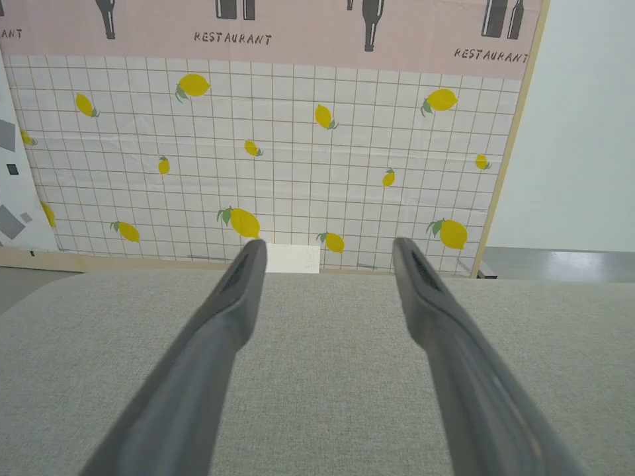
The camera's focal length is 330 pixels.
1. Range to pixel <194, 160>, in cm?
Roughly 83.3 cm from the viewpoint.
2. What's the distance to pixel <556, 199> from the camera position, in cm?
Around 104.7 cm.
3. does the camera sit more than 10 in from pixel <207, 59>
yep
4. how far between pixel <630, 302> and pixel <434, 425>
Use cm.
It's about 34.4 cm.
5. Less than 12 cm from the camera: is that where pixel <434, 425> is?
nope
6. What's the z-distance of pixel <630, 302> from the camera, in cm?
Depth: 39.0 cm.
